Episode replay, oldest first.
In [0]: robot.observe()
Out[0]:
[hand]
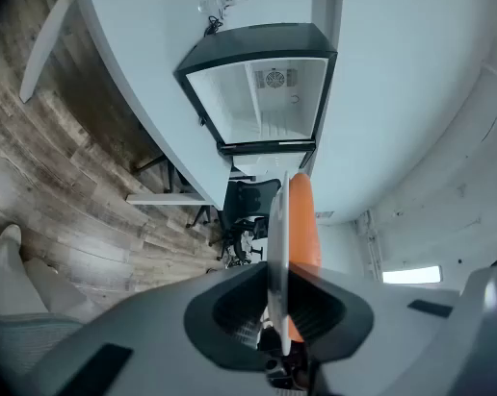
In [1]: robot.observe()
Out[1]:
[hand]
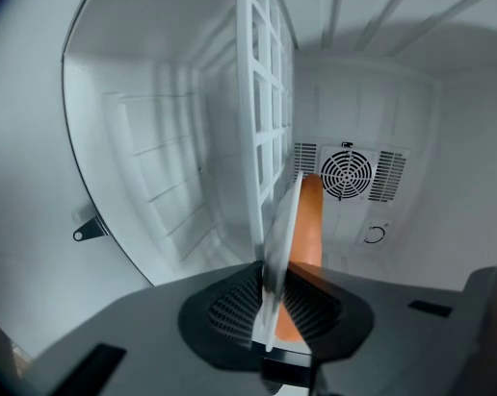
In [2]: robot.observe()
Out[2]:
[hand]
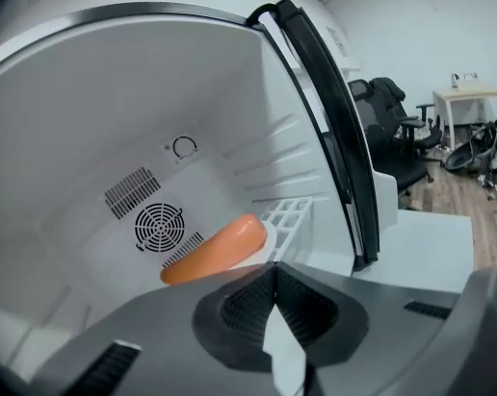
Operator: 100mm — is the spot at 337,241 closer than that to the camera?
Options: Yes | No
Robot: No
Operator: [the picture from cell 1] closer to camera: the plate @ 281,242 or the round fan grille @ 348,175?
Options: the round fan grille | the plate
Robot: the plate
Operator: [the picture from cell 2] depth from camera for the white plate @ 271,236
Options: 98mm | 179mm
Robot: 179mm
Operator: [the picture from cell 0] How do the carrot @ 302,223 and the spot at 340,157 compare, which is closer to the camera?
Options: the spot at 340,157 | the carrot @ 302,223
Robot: the carrot @ 302,223
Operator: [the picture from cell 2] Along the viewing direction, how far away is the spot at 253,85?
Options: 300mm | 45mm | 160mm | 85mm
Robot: 160mm
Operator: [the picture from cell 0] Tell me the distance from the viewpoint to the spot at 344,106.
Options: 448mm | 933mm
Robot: 933mm
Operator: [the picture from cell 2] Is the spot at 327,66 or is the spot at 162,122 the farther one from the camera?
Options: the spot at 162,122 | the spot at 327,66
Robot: the spot at 162,122
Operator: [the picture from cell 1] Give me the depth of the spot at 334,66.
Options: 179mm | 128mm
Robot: 128mm
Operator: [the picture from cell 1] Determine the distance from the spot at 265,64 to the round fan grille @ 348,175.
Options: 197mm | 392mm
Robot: 197mm
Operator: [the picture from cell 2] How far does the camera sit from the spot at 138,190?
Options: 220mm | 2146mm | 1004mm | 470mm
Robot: 220mm
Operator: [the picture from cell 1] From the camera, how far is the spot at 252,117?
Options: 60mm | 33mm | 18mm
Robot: 60mm
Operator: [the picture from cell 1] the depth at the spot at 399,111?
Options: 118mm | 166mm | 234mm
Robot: 118mm
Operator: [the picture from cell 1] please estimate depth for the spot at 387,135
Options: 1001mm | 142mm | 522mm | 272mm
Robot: 142mm
